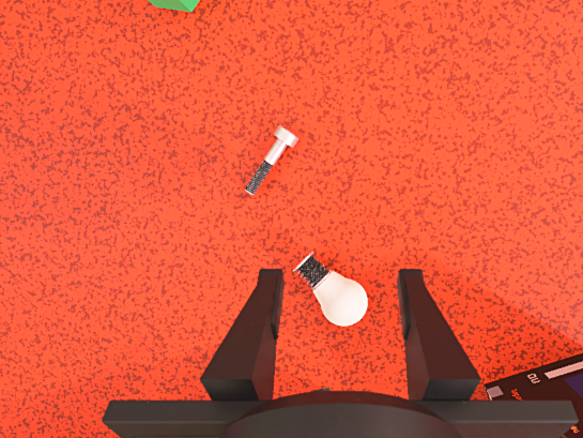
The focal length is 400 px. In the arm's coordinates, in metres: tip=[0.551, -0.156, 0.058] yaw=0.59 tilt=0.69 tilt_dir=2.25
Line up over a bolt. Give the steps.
Bolt: at (271, 157)
Going straight down, the gripper lands at: (350, 250)
Offset right in the image ≈ -0.038 m
Offset up in the image ≈ 0.046 m
Image right, in the arm's axes = (cos(yaw), sin(yaw)) = (cos(0.59), sin(0.59)) = (0.831, 0.556)
Image up, in the arm's axes = (-sin(yaw), cos(yaw)) = (-0.556, 0.831)
Move = offset right * image right + offset up * image up = -0.038 * (0.831, 0.556) + 0.046 * (-0.556, 0.831) = (-0.057, 0.017) m
Goal = tip + move = (0.551, -0.156) + (-0.057, 0.017) = (0.494, -0.139) m
Length of the move = sqrt((-0.057)^2 + 0.017^2) = 0.059 m
Lined up to begin with (within 0.02 m)? 0.059 >= 0.02, so no
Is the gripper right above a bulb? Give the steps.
Bulb: at (334, 292)
Going straight down, the gripper lands at: (350, 250)
Offset right in the image ≈ -0.007 m
Offset up in the image ≈ -0.017 m
Image right, in the arm's axes = (cos(yaw), sin(yaw)) = (cos(0.59), sin(0.59)) = (0.831, 0.556)
Image up, in the arm's axes = (-sin(yaw), cos(yaw)) = (-0.556, 0.831)
Move = offset right * image right + offset up * image up = -0.007 * (0.831, 0.556) + (-0.017) * (-0.556, 0.831) = (0.004, -0.018) m
Goal = tip + move = (0.551, -0.156) + (0.004, -0.018) = (0.555, -0.174) m
Length of the move = sqrt(0.004^2 + (-0.018)^2) = 0.018 m
Lined up (within 0.02 m)? 0.018 < 0.02, so yes
